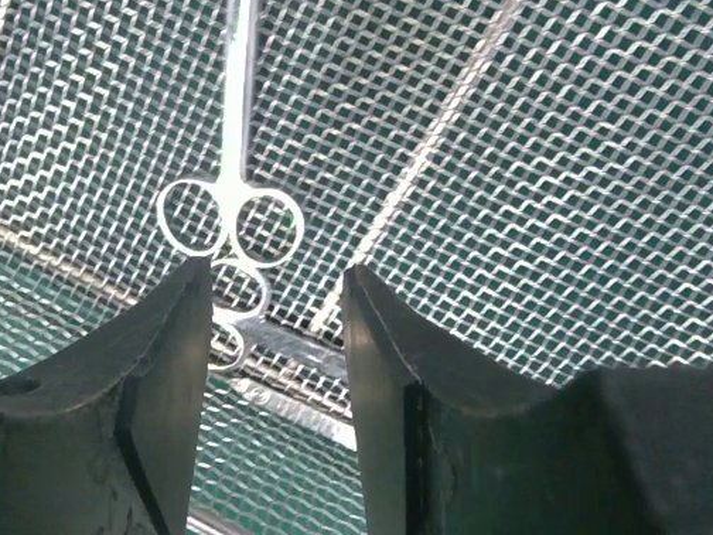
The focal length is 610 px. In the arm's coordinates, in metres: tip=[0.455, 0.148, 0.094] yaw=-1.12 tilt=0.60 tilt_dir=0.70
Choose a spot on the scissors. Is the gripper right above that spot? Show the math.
Scissors: at (229, 188)
Where the gripper would land: (311, 194)
Gap right in the image ≈ -0.030 m
Gap up in the image ≈ 0.001 m
Image right, in the arm's axes = (cos(yaw), sin(yaw)) = (cos(-1.12), sin(-1.12)) = (0.436, -0.900)
Image up, in the arm's axes = (-sin(yaw), cos(yaw)) = (0.900, 0.436)
Move = gap right * image right + gap up * image up = -0.030 * (0.436, -0.900) + 0.001 * (0.900, 0.436) = (-0.012, 0.027) m
Target = tip + move = (0.455, 0.148) + (-0.012, 0.027) = (0.443, 0.175) m
Length of the move = sqrt((-0.012)^2 + 0.027^2) = 0.030 m
Lined up (within 0.02 m)? 0.030 >= 0.02, so no
